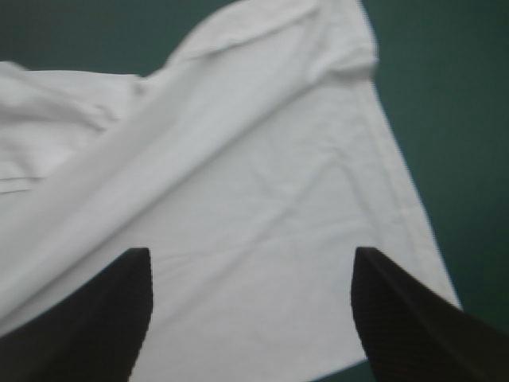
- Give me the range from the camera to the T-shirt at <262, 175>. Reply in plain English.
- Relative to the camera, the T-shirt at <262, 175> sits at a depth of 0.399m.
- In the left-right direction, how far is the T-shirt at <262, 175> from the fingers? Reply in plain English.
- The left/right displacement of the T-shirt at <262, 175> relative to the tool tip is 0.012m to the right.
